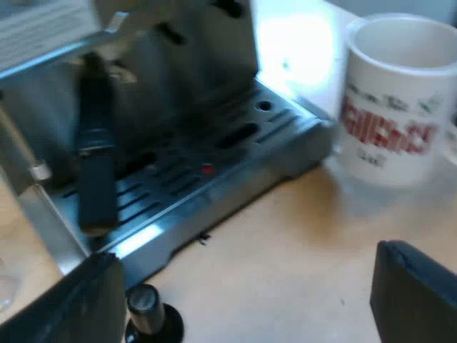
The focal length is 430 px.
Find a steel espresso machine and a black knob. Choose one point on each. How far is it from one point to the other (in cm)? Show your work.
Steel espresso machine: pixel (143, 130), depth ≈ 46.6 cm
Black knob: pixel (156, 321), depth ≈ 33.4 cm
Difference across the image ≈ 16.7 cm
Depth difference = 46.6 − 33.4 = 13.2 cm
Total distance = √(difference across the image² + depth difference²) = √(16.7² + 13.2²) = 21.3 cm
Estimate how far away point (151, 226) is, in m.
0.387
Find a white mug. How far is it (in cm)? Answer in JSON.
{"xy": [398, 103], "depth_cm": 29.3}
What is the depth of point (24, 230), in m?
0.451
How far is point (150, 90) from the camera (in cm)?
44.8
